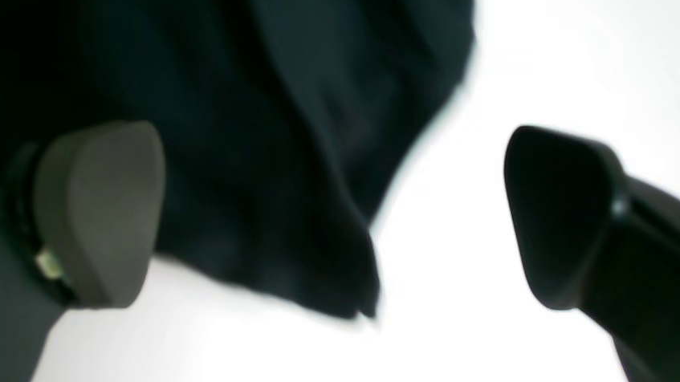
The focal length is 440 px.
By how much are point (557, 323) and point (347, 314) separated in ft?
0.349

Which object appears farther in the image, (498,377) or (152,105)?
(498,377)

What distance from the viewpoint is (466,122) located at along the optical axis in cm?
21.9

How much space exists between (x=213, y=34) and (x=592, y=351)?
23.3 cm

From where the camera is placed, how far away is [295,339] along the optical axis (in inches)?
8.48

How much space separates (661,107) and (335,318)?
19.6 cm

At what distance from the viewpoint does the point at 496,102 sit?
0.220 meters

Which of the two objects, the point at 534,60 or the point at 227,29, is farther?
the point at 534,60

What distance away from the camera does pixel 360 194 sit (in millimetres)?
214

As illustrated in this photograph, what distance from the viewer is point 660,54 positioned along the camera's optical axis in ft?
0.737

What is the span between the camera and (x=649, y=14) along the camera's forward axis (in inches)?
8.80

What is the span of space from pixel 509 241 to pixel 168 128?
16.9 centimetres

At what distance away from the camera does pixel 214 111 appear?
0.162 m

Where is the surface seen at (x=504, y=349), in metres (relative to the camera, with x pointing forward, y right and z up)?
(0.223, 0.082, -0.079)

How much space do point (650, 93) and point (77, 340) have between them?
309mm

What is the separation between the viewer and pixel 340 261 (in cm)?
21.1

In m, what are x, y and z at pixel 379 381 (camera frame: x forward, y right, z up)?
(0.219, 0.019, -0.093)

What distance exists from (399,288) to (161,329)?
11.7cm

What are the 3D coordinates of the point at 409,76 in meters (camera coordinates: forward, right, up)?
(0.215, 0.034, 0.056)

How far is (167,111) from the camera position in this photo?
16.1cm
